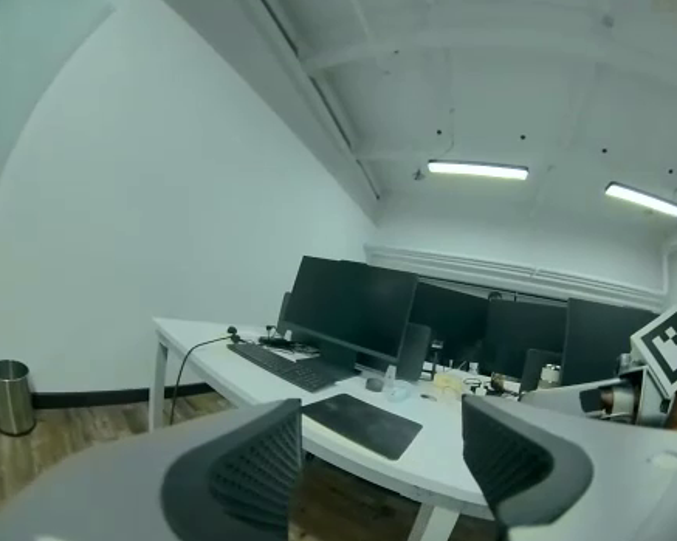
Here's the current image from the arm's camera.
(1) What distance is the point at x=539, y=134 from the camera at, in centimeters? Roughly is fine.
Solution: approx. 198 cm
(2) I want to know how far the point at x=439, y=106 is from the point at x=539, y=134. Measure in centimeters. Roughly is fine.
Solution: approx. 132 cm
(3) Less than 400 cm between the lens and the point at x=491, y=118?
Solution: yes
